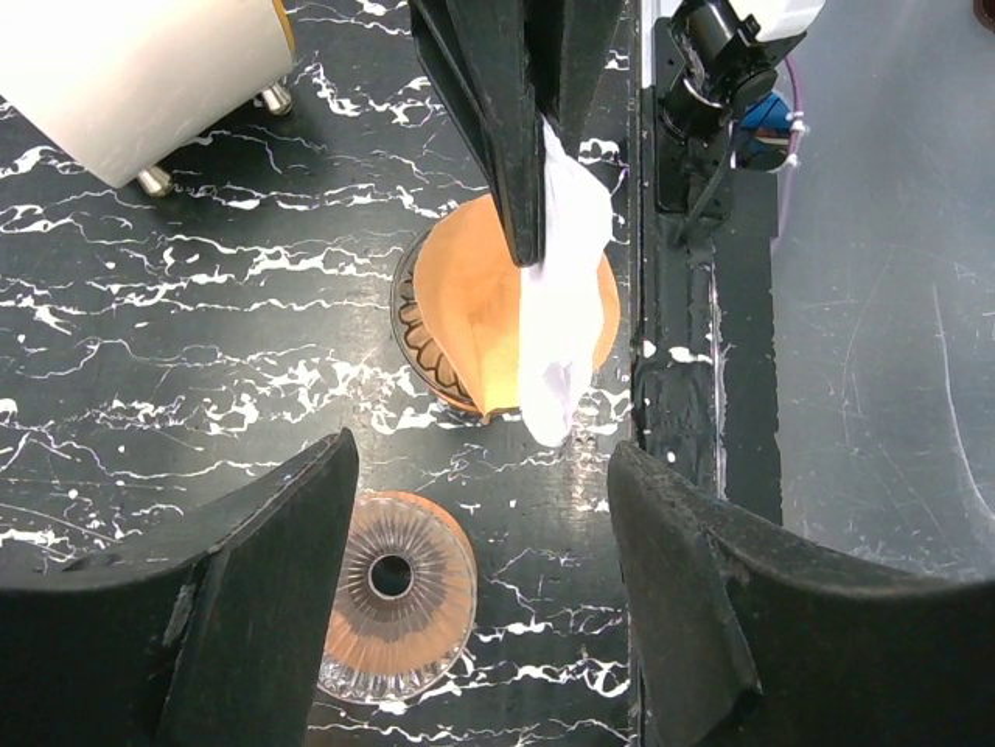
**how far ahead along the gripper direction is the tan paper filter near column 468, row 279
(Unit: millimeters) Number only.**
171

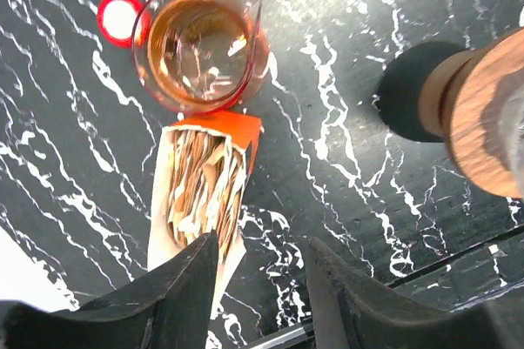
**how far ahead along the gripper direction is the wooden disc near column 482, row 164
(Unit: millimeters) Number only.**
64

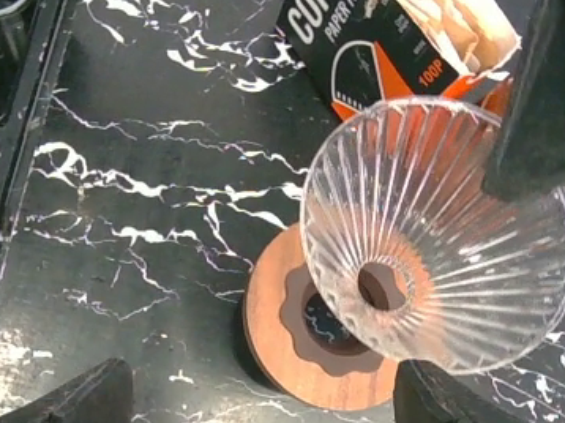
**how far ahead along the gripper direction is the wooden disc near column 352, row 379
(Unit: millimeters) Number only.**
82

